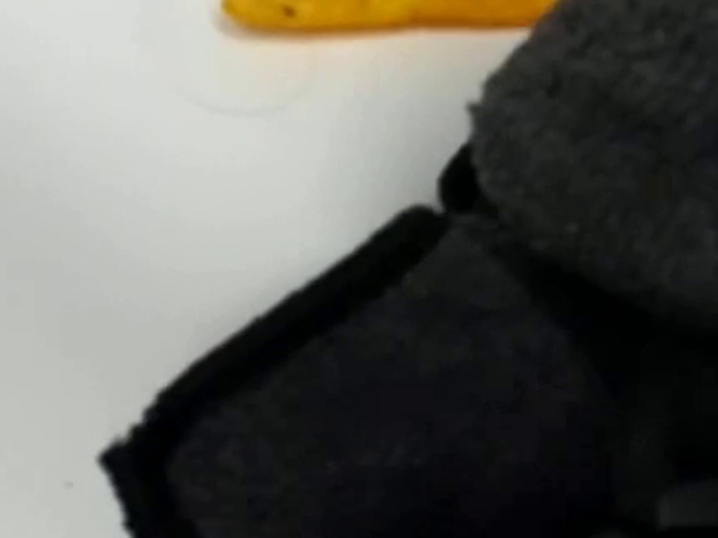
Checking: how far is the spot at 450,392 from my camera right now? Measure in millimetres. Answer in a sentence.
The estimated depth of the spot at 450,392 from the camera is 144 millimetres.
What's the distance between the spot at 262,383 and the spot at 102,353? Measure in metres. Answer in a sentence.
distance from the spot at 262,383 to the spot at 102,353 is roughly 0.047 metres
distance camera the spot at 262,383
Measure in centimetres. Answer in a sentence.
The distance from the camera to the spot at 262,383 is 15.1 centimetres.
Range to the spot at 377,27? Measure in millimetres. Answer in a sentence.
From the viewpoint of this photo, the spot at 377,27 is 205 millimetres away.
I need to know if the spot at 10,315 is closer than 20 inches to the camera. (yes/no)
yes
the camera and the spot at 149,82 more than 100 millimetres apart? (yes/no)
yes
